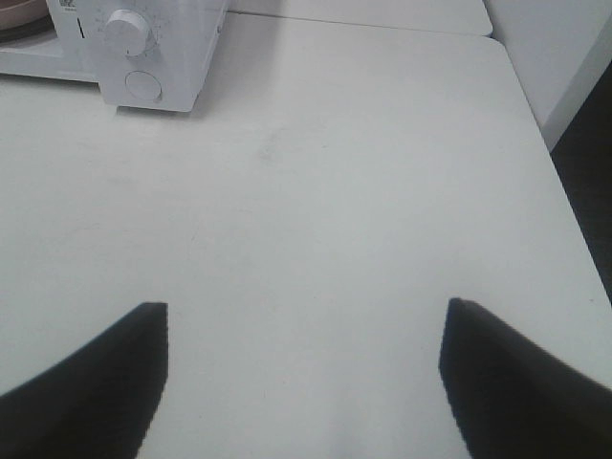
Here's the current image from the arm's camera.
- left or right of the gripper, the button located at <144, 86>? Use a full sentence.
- The button located at <144, 86> is positioned to the gripper's left.
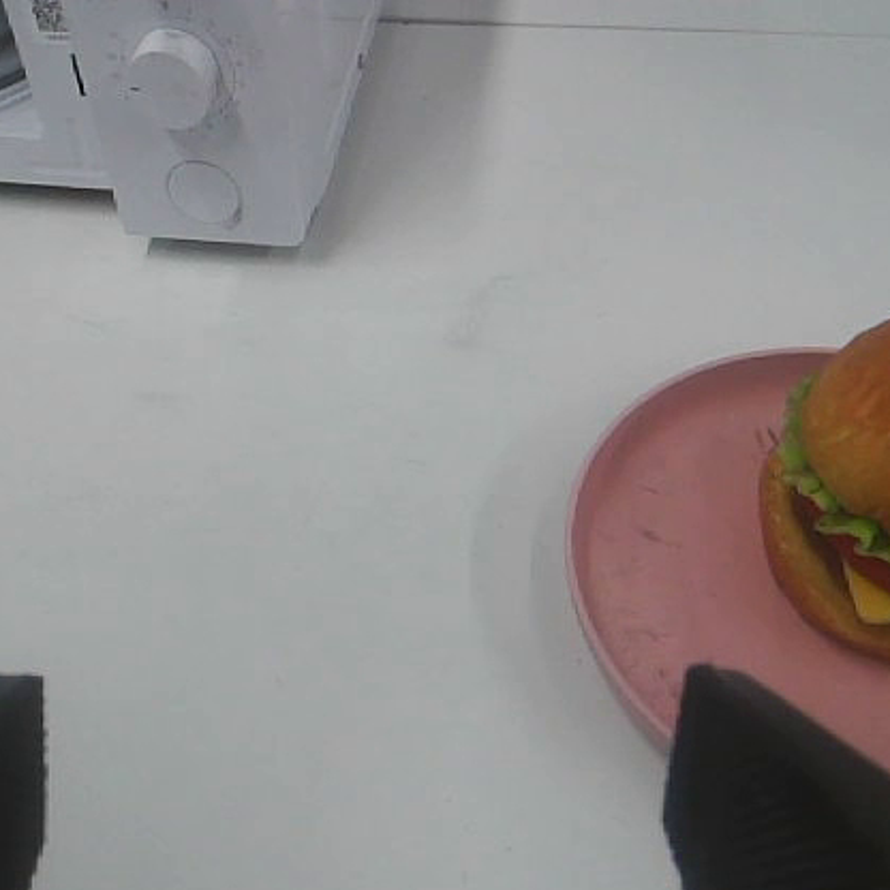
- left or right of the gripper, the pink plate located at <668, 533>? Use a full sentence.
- The pink plate located at <668, 533> is positioned to the gripper's right.
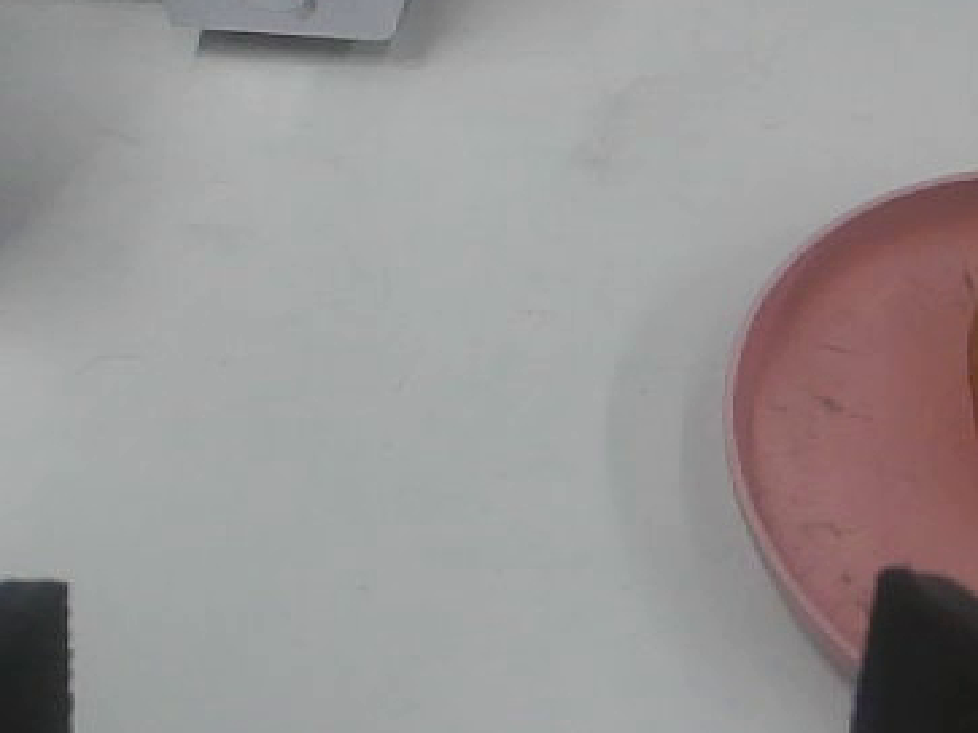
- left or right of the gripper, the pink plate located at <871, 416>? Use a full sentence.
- The pink plate located at <871, 416> is positioned to the gripper's right.
